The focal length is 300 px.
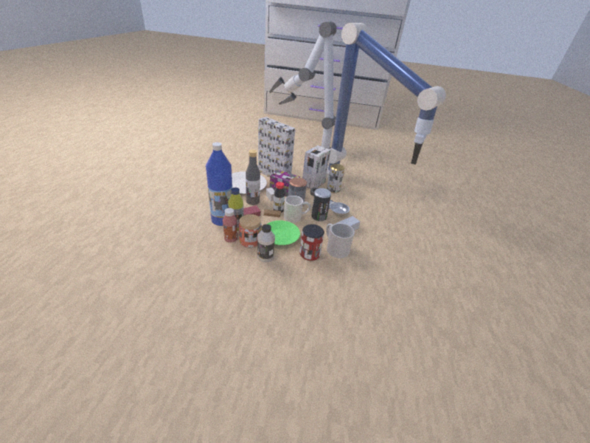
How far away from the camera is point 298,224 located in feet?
3.969

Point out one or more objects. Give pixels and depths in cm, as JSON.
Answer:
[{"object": "plate", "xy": [285, 232], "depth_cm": 115.6}, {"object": "bowl", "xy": [339, 209], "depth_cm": 131.0}, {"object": "bottle", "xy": [230, 226], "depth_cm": 104.5}]

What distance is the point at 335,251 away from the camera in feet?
3.466

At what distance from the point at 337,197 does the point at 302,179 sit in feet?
0.693

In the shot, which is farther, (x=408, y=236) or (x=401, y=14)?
(x=401, y=14)

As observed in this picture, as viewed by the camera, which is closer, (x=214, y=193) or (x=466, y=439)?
(x=466, y=439)

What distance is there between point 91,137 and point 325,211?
55.08 inches

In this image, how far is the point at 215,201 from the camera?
1.095 metres

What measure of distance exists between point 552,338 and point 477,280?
0.241m

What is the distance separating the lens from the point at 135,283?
91.0 centimetres

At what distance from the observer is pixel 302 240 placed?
3.329 ft

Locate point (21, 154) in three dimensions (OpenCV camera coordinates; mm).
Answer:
(-1319, -322, 1467)

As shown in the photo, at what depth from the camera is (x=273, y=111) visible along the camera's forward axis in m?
2.203

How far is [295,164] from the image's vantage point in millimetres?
1625

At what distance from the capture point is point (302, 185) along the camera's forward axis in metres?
1.237

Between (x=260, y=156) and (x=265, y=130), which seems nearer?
(x=265, y=130)

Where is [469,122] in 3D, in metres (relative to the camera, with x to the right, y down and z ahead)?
(1.418, -0.801, 2.472)

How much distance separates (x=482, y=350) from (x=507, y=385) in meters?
0.094
